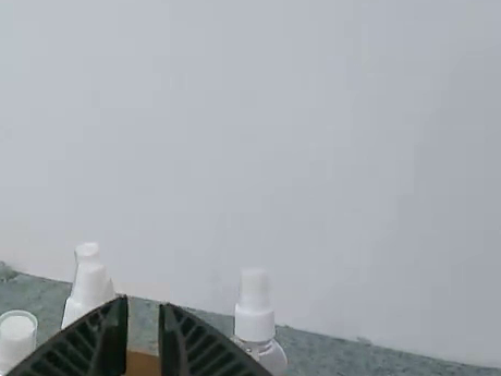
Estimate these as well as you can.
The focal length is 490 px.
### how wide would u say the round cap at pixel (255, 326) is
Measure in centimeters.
Roughly 2.0cm.

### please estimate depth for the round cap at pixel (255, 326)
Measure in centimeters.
I'd say 28.7cm.

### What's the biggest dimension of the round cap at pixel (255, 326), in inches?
Roughly 1.7in at its longest.

